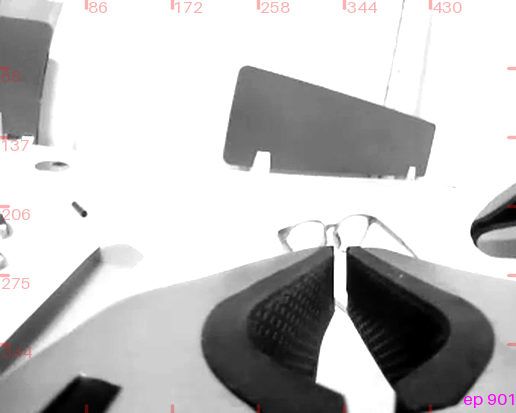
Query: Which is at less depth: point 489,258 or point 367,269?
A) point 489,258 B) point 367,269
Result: B
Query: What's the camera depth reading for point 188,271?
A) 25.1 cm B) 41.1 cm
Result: A
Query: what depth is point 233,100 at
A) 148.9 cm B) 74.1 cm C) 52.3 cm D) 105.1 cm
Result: C
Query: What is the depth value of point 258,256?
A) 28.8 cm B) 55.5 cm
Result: A
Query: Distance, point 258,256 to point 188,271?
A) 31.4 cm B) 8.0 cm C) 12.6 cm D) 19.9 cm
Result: B
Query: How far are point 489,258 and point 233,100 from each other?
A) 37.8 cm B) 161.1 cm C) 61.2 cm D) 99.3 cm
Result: C
